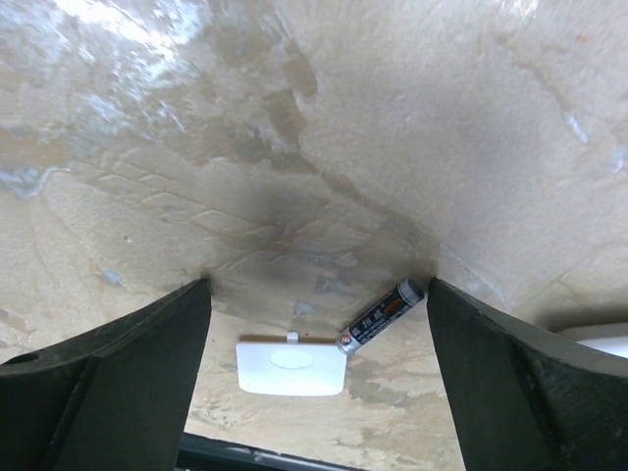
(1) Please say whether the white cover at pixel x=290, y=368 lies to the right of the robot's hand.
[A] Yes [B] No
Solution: B
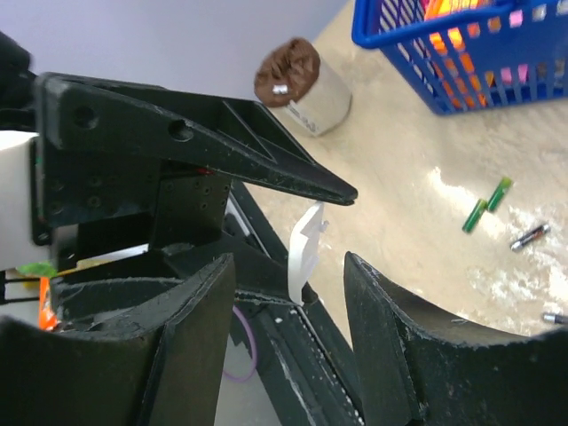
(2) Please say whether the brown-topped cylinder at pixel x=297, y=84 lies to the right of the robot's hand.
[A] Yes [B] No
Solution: A
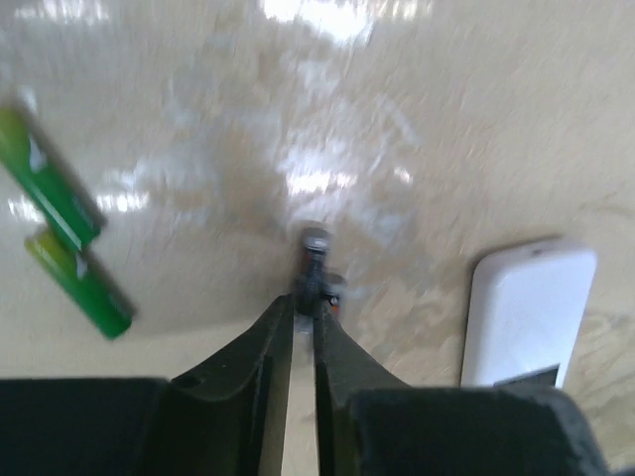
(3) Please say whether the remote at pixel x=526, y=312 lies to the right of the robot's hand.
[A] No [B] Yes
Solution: B
